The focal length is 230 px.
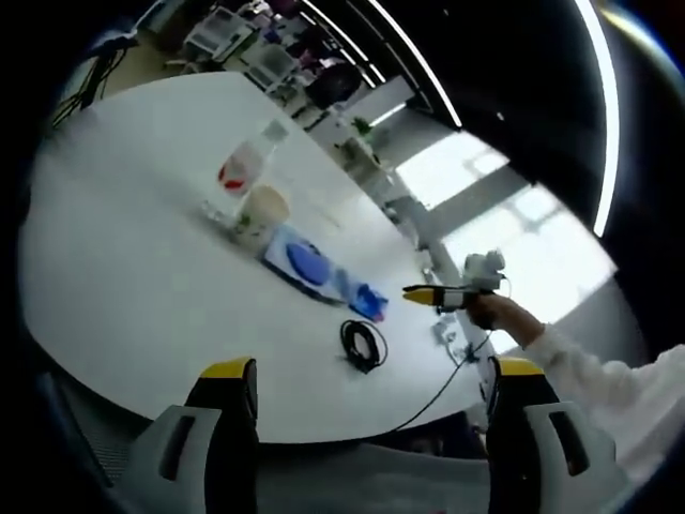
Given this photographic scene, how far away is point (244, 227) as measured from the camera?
0.961ft

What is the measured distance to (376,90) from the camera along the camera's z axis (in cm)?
421.7

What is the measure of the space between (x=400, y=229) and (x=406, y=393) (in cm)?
197.9

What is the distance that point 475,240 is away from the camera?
8.778ft

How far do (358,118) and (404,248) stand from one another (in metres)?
2.91

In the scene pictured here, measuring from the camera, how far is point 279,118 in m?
0.76

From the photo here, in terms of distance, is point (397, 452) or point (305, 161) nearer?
point (397, 452)

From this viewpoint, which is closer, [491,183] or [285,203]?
[285,203]

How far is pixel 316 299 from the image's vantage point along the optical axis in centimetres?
41.3

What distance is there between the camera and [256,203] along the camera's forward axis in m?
0.28

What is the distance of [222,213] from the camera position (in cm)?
30.3

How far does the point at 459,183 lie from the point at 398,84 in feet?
10.84

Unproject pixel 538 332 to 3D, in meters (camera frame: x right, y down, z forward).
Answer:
(0.306, 0.118, 0.299)

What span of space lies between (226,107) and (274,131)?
461mm

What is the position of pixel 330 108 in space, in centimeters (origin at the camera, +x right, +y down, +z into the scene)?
(-47.8, -215.0, 255.5)

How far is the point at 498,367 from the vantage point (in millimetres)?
84

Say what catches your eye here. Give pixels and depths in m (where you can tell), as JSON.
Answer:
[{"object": "small blue pack", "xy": [367, 303], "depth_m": 0.553}, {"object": "white round table", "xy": [130, 268]}, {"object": "paper cup", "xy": [264, 212], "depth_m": 0.287}, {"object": "red label", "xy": [239, 168], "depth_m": 0.238}, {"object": "flat blue-and-white packet", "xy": [305, 262], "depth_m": 0.425}, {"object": "coiled black cable", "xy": [363, 346]}]

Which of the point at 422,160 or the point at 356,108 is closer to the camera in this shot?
the point at 422,160
